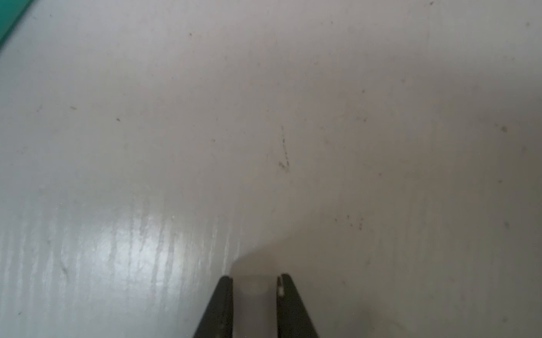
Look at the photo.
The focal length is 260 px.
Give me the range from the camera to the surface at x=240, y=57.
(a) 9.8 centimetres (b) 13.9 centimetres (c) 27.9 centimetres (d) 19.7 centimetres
(a)

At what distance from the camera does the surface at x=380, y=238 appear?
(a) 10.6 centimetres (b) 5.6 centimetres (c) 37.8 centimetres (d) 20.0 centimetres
(a)

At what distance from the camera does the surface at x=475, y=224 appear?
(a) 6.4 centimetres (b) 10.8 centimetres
(b)

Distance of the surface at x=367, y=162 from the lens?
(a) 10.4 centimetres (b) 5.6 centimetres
(a)

